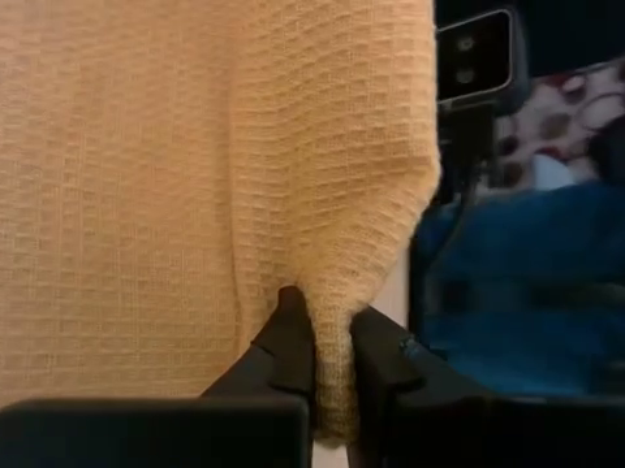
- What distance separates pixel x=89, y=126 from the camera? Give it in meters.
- 0.099 meters
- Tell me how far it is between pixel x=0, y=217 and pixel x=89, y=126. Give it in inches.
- 1.2 inches
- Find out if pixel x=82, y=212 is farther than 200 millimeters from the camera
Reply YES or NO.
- NO
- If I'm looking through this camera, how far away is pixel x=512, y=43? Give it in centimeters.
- 20.3 centimeters
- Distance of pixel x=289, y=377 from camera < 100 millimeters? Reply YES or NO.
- YES
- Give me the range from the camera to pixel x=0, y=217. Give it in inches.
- 3.3 inches
